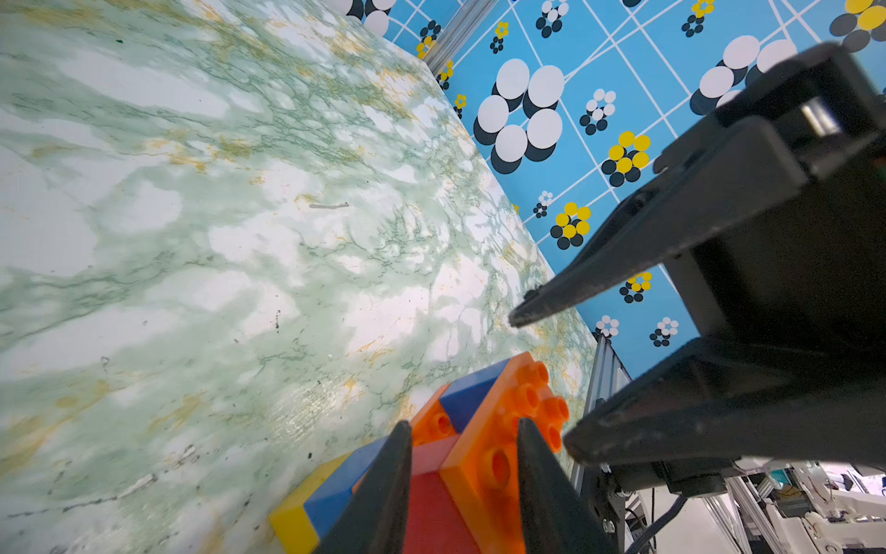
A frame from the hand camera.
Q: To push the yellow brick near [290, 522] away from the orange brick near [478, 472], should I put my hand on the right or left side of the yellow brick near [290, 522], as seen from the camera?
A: right
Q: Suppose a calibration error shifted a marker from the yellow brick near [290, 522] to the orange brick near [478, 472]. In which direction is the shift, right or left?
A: right
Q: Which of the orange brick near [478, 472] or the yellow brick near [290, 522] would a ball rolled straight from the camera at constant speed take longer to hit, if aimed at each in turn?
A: the yellow brick
